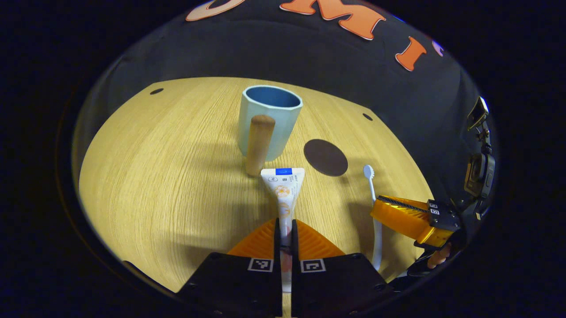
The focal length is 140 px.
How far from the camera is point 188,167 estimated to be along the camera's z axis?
16.7cm

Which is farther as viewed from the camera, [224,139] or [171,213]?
[224,139]

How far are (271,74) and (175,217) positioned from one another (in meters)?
0.601

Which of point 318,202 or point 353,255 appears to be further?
point 318,202

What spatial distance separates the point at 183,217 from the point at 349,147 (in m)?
0.344

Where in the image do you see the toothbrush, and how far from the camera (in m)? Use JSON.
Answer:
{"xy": [377, 238], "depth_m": 0.136}

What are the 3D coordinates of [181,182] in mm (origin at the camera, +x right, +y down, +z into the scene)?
(-133, 31, 150)

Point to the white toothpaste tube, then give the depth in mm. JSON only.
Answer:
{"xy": [283, 190], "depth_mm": 144}

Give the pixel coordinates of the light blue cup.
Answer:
(271,112)

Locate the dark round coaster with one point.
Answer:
(326,157)

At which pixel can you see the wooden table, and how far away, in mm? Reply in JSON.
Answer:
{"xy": [168, 176], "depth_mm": 147}

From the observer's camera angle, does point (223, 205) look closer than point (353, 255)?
No

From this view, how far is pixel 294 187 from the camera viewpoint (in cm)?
14.7

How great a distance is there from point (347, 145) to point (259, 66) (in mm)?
469

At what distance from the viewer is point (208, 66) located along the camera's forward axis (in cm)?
38.6

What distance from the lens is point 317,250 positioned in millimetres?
84

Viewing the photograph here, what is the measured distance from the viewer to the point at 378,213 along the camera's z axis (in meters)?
0.146

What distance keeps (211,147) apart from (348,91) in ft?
2.134

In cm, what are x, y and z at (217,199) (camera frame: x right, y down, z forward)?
(-7.8, 5.2, 15.3)

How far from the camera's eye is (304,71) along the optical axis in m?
0.464

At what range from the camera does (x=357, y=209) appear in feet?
0.645

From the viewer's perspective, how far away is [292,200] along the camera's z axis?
0.452ft
